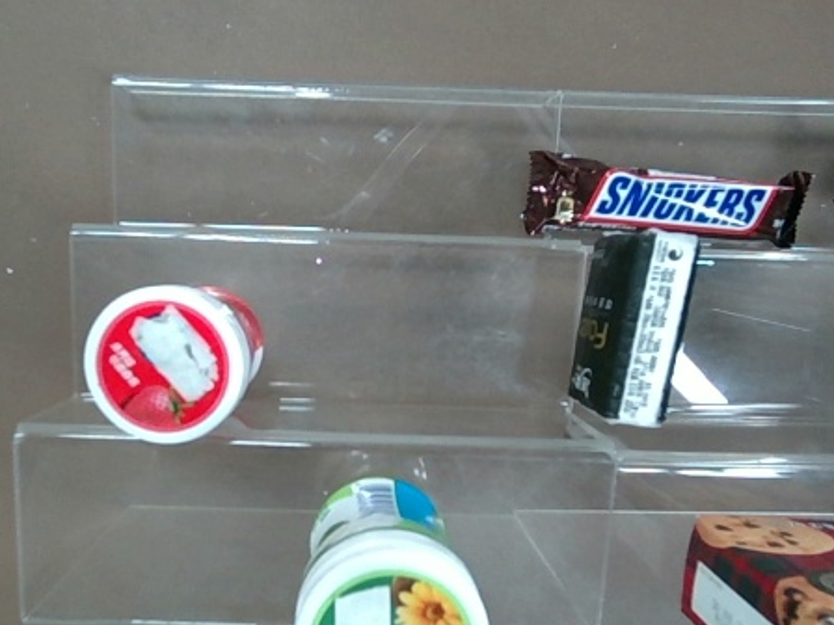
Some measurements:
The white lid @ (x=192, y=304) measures 5.4 cm across.
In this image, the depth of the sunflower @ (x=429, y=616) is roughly 19.6 cm.
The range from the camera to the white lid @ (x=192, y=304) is 24.1 cm.
